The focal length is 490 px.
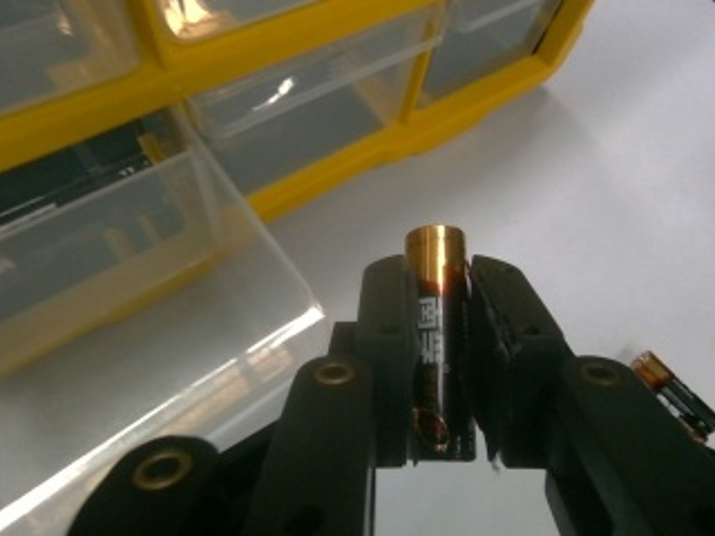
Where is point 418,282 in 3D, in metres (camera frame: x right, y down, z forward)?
(0.013, 0.003, 0.099)

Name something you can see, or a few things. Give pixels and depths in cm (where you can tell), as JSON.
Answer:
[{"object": "clear drawer", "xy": [86, 291]}, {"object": "battery", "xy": [434, 336], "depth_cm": 9.3}]

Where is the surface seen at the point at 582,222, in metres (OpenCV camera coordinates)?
(0.141, -0.029, 0.295)

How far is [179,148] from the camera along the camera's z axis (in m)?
0.178

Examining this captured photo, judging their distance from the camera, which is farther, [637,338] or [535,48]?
[535,48]

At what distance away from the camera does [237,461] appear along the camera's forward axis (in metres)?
0.063

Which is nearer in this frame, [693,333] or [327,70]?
[327,70]

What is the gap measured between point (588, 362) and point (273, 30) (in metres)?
0.148

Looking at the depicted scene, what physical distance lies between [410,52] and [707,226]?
0.244 m

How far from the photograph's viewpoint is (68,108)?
5.57 inches

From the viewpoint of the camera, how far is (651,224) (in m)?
0.301

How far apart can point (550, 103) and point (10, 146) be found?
1.037 ft

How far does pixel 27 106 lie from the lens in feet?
0.452

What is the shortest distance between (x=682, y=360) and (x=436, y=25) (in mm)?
226

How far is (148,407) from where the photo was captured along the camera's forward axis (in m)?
0.219

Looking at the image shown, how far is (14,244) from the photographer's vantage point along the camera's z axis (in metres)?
0.149

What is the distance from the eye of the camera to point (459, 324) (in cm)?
9.5

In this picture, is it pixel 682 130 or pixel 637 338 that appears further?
pixel 682 130
